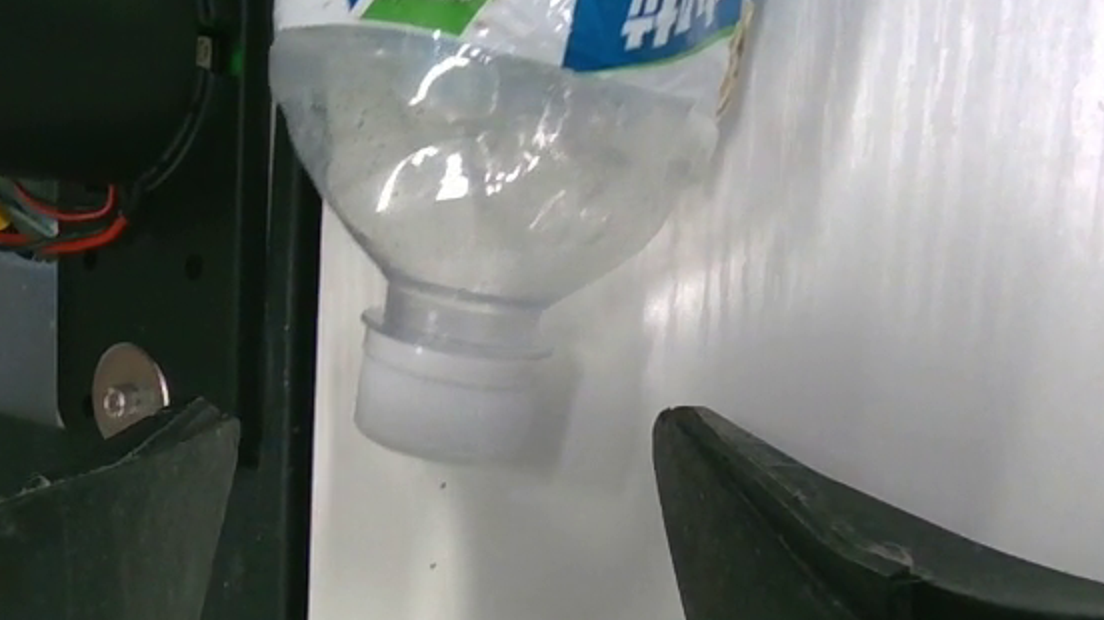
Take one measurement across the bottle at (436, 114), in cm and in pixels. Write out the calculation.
Actual size ≈ 6.5 cm
Edge pixels: (271, 85), (706, 162)
Size in the image = √((706 − 271)² + (162 − 85)²) = 442 px
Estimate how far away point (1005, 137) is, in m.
0.132
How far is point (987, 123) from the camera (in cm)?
13.3
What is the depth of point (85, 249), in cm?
22.6
